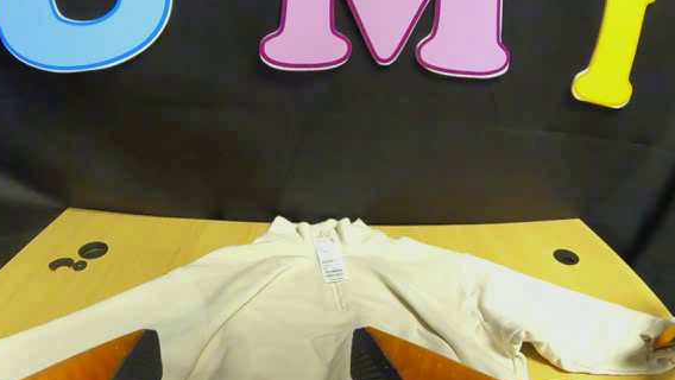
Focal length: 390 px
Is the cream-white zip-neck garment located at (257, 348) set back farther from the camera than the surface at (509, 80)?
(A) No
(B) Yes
(A)

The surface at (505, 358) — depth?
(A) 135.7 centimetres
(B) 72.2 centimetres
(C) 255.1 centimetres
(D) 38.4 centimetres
(D)

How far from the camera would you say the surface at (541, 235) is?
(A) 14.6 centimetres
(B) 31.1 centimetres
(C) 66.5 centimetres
(C)

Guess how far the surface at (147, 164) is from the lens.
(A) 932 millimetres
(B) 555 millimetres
(B)

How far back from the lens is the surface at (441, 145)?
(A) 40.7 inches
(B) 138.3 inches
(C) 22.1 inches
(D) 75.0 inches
(C)

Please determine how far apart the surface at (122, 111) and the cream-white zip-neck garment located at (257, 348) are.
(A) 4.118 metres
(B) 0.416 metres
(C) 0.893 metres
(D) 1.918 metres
(B)

